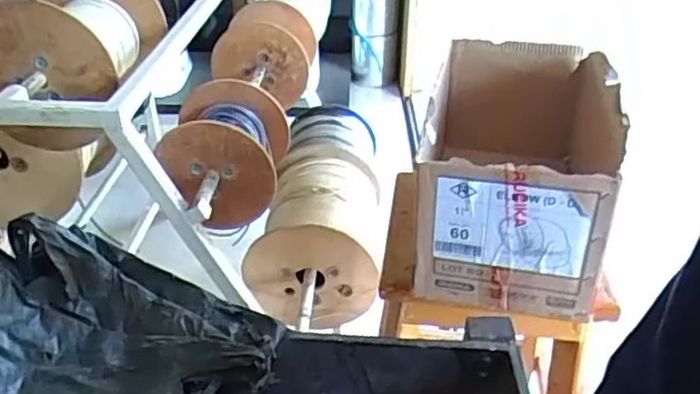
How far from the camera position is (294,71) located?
1.500 meters

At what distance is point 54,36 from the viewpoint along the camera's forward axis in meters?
0.996

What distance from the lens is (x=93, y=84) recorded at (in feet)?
3.409

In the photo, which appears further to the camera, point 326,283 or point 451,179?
point 326,283

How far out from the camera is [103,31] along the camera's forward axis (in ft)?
3.964

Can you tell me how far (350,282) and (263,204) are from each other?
15.14 inches

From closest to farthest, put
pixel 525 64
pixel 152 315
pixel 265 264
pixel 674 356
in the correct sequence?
pixel 674 356 < pixel 152 315 < pixel 525 64 < pixel 265 264

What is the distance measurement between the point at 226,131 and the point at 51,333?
1.623 feet

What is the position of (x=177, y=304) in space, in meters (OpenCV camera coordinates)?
(-0.178, 0.111, 0.653)

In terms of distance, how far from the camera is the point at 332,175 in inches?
61.05

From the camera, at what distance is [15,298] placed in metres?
0.614

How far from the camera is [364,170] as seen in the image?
1.597 m

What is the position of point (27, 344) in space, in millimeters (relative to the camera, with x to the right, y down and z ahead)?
(-310, 142, 603)

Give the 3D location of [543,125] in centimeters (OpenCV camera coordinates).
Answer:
(34.2, -12.6, 113.7)

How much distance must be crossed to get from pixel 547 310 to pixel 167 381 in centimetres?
47.0

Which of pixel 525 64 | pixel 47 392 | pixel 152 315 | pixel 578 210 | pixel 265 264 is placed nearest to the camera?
pixel 47 392

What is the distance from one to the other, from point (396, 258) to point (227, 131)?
363mm

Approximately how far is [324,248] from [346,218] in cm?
14.5

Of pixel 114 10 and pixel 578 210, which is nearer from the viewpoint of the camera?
pixel 578 210

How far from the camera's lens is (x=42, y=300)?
0.634 metres

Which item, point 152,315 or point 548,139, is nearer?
point 152,315

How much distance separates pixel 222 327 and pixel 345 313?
2.777ft

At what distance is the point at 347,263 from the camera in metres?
1.393
